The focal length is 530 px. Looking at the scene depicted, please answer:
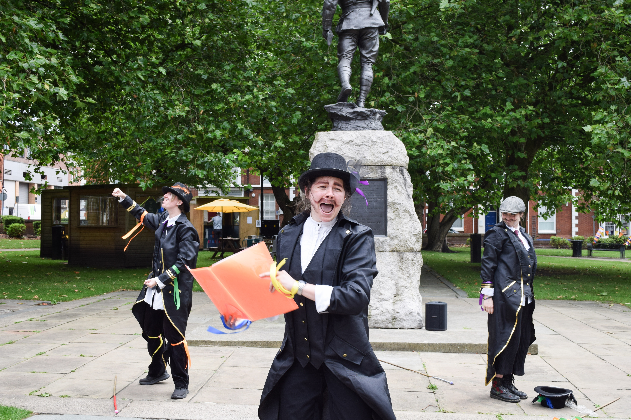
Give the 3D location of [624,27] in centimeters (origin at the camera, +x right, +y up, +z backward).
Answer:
(716, 424, -1230)

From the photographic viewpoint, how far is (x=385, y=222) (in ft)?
25.0

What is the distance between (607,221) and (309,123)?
11699 millimetres

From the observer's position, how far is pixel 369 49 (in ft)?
26.2

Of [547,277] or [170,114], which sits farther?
[547,277]

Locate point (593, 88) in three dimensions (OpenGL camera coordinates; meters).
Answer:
(7.44, 3.26, -14.20)

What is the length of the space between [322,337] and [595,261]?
83.0 feet

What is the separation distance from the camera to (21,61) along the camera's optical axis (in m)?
9.11

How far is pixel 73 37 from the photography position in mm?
12734

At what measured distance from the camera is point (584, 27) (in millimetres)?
12320

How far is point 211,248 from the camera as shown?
27.1m

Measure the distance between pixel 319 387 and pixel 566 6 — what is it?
12.0 m

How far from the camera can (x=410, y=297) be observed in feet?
24.5

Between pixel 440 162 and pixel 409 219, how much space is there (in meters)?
4.23

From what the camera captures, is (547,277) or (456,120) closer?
(456,120)

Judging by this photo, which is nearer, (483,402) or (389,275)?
(483,402)

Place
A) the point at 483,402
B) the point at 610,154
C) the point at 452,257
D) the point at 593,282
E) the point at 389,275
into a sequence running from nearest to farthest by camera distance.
the point at 483,402
the point at 389,275
the point at 610,154
the point at 593,282
the point at 452,257

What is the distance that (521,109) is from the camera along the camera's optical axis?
12281mm

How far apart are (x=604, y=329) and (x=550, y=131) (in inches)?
307

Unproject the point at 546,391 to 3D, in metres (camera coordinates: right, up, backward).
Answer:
(2.03, -1.60, -4.67)

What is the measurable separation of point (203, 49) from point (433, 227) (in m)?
20.4

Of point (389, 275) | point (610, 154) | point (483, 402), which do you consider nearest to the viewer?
point (483, 402)

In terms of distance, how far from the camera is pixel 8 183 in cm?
4747
